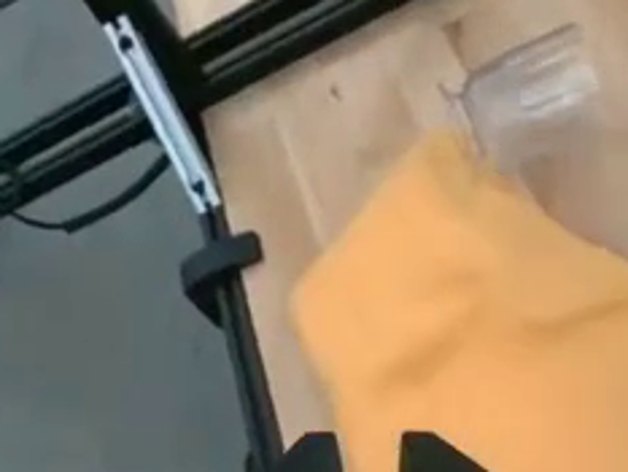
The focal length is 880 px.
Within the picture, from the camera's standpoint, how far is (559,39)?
53.0 cm

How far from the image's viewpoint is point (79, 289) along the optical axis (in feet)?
6.408

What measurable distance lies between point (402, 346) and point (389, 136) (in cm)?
19.2

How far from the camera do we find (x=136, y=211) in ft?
6.661

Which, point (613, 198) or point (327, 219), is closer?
point (613, 198)

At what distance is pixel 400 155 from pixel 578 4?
6.46 inches

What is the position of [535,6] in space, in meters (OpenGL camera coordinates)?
(0.157, 0.162, -0.646)

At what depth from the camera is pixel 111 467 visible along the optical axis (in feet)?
5.330

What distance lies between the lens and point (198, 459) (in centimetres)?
155.6

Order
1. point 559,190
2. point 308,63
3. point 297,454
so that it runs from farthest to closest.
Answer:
1. point 308,63
2. point 559,190
3. point 297,454

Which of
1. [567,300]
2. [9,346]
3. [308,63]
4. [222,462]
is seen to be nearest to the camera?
[567,300]

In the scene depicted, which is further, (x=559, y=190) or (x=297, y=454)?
(x=559, y=190)

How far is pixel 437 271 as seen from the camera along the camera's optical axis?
0.501 m

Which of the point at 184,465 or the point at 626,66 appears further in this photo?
the point at 184,465

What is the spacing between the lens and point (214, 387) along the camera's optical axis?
163.7 cm

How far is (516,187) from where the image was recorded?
0.549 metres

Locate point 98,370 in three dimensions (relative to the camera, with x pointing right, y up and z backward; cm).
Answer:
(-44.7, -28.0, -178.2)

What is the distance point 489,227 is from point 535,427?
12.4 centimetres

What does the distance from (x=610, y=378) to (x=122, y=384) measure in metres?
1.418

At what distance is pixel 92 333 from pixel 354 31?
1.306 meters

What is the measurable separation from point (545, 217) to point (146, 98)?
1.009 feet

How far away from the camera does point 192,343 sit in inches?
67.82

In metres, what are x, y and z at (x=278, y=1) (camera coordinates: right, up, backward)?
(-0.030, 0.192, -0.745)
